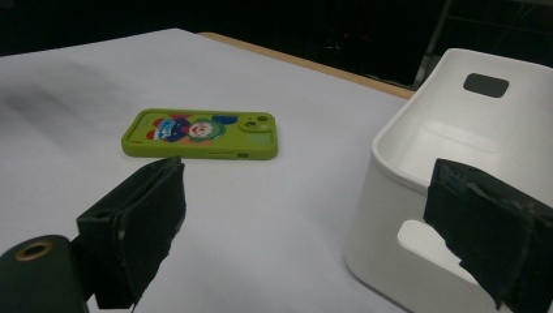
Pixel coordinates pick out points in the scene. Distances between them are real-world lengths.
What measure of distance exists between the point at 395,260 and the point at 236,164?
0.17m

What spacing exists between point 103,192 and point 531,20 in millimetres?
1887

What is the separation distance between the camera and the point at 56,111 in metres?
0.33

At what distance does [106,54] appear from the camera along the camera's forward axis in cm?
48.7

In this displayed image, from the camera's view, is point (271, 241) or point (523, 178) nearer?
point (271, 241)

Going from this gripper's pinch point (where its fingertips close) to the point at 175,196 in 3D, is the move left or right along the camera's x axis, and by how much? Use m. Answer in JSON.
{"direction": "left", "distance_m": 0.038}

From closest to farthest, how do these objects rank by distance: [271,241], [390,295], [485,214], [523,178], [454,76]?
[485,214] → [390,295] → [271,241] → [523,178] → [454,76]

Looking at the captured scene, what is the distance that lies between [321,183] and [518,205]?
7.67 inches

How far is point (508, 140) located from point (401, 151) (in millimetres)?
127

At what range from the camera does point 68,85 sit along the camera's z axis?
0.38 meters

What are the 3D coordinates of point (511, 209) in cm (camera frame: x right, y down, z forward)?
(5.2, 1.2, 6.2)

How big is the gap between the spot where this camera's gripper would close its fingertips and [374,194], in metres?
0.05

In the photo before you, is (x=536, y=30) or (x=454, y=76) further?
(x=536, y=30)

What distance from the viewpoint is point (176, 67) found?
0.46 m

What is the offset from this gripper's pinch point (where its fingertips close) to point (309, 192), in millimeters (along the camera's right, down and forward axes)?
(21, 25, 134)

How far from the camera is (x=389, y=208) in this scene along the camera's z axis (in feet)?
0.44

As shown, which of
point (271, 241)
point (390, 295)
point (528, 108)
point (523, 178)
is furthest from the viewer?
point (528, 108)

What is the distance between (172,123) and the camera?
302 mm

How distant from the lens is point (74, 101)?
35.1 centimetres

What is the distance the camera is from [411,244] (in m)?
0.21

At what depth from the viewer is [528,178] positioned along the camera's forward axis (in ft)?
0.77

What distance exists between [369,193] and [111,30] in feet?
4.19

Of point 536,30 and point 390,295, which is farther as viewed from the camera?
point 536,30

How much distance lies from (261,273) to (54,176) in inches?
7.90

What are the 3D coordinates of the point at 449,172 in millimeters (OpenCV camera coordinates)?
(50, 5, 81)

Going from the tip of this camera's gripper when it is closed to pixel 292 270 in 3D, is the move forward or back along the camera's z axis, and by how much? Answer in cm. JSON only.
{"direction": "forward", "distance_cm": 7.4}

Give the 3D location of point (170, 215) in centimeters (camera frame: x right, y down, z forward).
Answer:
(-3.0, 1.7, 8.0)
